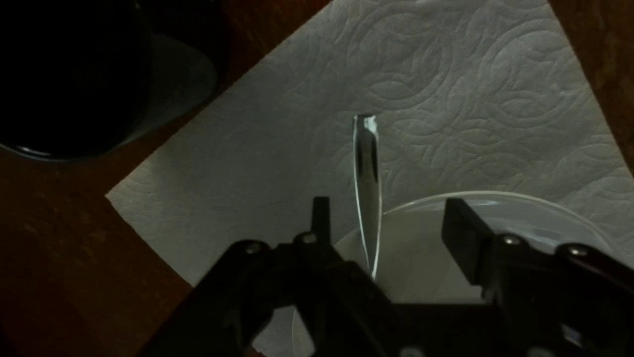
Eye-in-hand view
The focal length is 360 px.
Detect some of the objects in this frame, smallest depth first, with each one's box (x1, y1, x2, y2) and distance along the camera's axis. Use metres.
- black mug: [0, 0, 227, 161]; 0.126 m
- white paper towel: [107, 0, 634, 284]; 0.206 m
- white bowl: [292, 191, 618, 357]; 0.240 m

